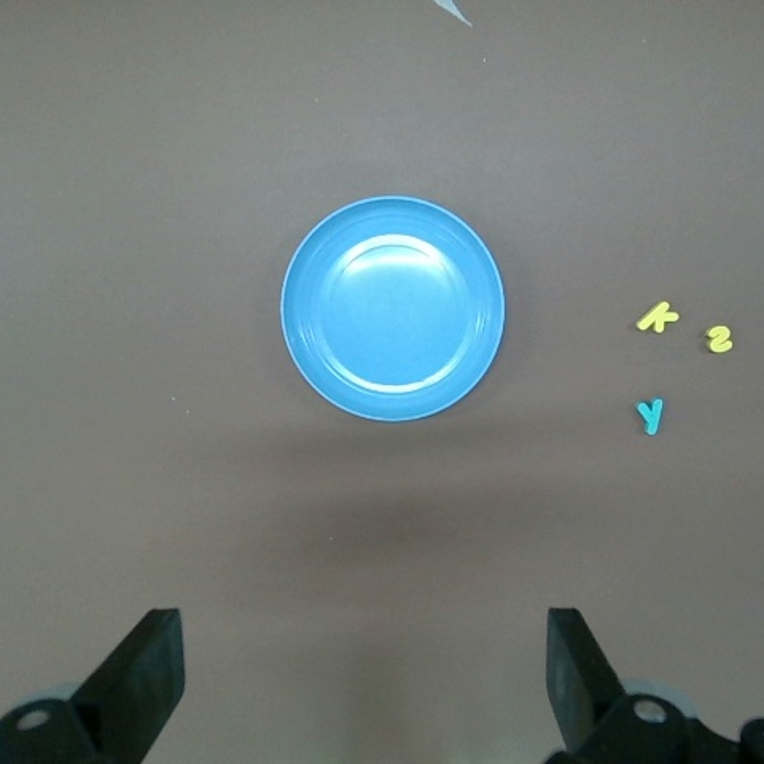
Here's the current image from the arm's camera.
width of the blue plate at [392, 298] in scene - 19.6cm
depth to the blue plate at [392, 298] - 56.1cm
